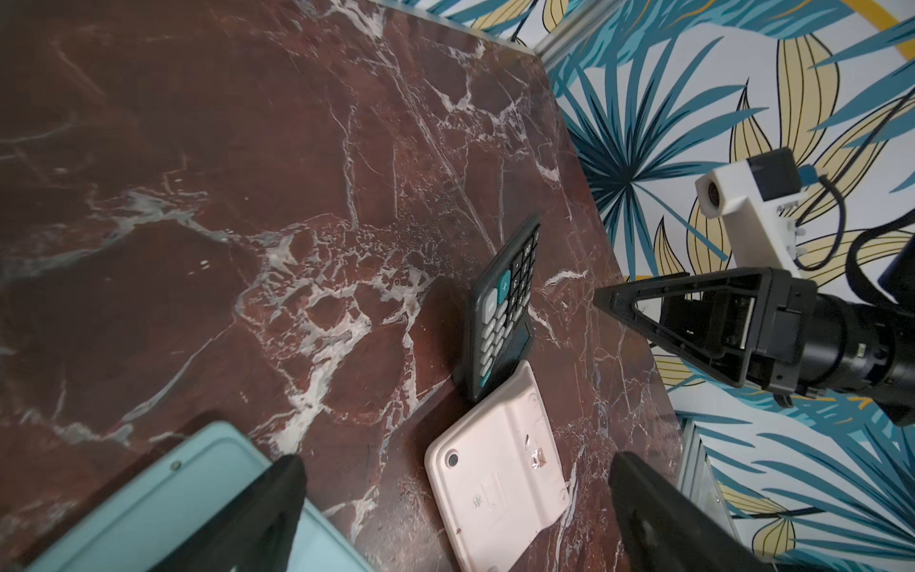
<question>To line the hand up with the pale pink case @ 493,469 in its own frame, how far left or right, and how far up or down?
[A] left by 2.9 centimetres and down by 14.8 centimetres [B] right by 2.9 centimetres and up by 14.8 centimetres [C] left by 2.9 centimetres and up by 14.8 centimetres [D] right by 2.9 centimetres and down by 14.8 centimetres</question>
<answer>D</answer>
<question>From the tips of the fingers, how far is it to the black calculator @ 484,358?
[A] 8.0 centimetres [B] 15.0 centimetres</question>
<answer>B</answer>
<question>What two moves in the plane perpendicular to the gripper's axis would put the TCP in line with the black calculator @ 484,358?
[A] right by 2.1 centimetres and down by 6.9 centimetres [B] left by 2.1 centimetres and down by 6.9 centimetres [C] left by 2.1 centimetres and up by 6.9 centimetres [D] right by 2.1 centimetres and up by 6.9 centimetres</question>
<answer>A</answer>
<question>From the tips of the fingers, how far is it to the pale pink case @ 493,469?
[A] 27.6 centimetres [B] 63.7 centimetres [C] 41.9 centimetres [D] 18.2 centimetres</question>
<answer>D</answer>
